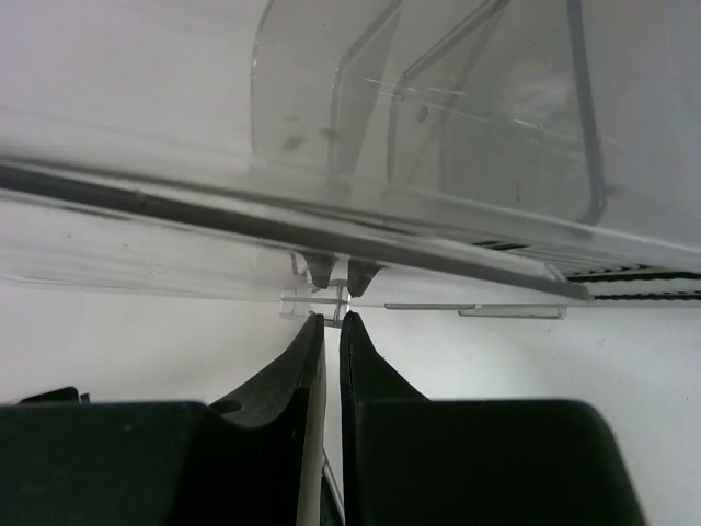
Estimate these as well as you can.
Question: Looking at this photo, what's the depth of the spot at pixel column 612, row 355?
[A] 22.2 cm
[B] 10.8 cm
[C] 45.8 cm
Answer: [A]

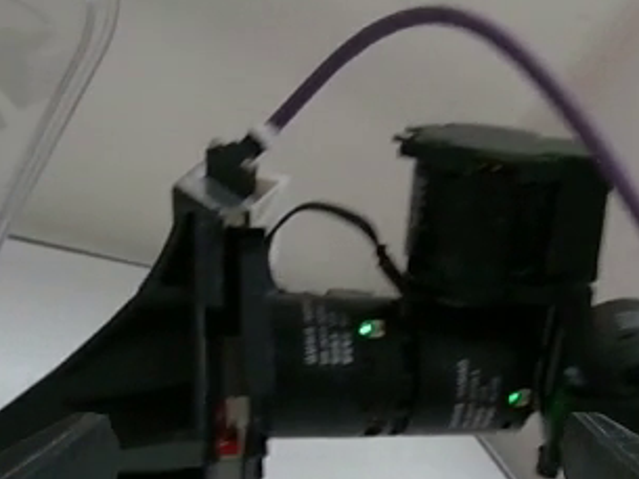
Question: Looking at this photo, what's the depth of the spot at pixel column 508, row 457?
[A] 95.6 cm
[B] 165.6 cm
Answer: [A]

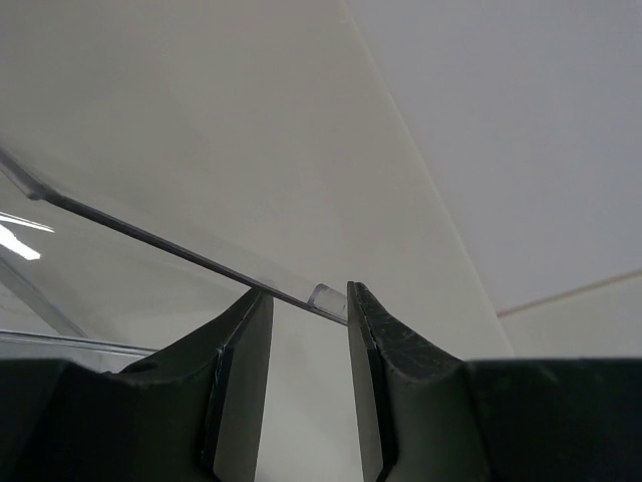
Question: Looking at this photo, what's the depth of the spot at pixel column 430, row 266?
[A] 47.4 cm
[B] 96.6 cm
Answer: [A]

